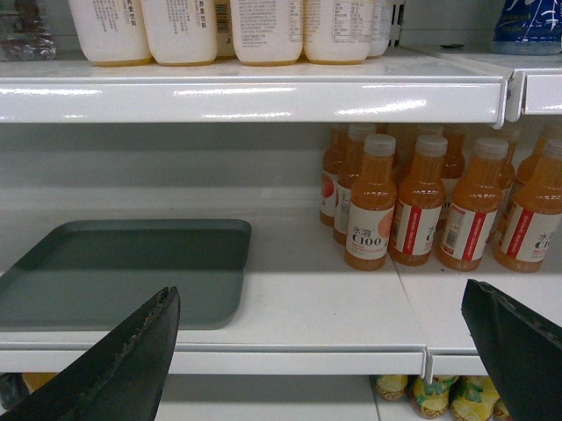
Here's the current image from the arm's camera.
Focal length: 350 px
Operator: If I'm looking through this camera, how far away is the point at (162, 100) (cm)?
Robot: 25.3 centimeters.
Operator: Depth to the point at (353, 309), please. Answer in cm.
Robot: 46.5 centimeters.
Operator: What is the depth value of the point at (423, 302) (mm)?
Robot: 479 millimeters.
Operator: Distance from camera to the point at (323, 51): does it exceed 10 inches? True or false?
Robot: True.
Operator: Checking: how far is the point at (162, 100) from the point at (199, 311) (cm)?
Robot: 28.6 centimeters.
